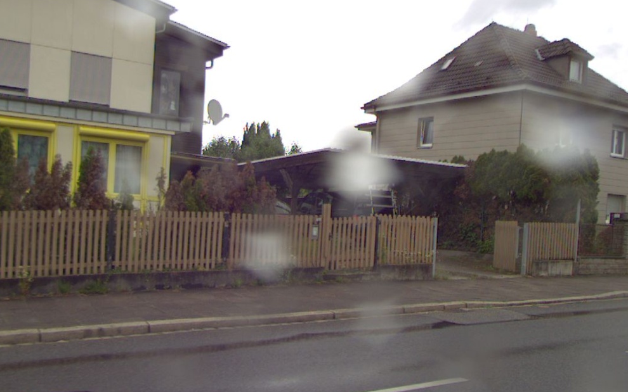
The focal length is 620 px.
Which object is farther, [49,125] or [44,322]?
[49,125]

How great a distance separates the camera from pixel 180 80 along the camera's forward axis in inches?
856

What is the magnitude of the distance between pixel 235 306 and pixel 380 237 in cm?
490

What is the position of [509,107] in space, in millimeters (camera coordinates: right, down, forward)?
(7468, -3269, 25020)

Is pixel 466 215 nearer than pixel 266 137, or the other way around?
pixel 466 215

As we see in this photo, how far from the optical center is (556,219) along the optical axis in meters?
16.5

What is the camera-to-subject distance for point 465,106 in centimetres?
2665

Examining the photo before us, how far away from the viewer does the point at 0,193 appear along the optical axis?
9.38 meters

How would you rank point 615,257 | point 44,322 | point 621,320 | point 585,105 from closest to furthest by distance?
point 44,322, point 621,320, point 615,257, point 585,105

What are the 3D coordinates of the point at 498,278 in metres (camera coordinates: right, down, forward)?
(3.94, 1.72, 13.80)

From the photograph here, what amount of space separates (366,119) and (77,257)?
95.9 ft

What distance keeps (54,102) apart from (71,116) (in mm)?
562

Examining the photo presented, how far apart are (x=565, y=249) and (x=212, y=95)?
1273cm

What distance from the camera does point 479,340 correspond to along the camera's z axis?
781cm

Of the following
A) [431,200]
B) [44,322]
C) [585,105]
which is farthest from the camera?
[585,105]

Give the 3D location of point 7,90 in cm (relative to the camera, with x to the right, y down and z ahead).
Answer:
(-887, -294, 1745)

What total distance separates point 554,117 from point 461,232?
9.58m

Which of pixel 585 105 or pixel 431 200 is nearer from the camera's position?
pixel 431 200

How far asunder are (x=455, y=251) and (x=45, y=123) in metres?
12.3

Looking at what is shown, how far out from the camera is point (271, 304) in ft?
30.2

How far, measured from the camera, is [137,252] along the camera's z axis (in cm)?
991

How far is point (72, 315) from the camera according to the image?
7515mm

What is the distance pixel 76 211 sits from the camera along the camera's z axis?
32.6 ft
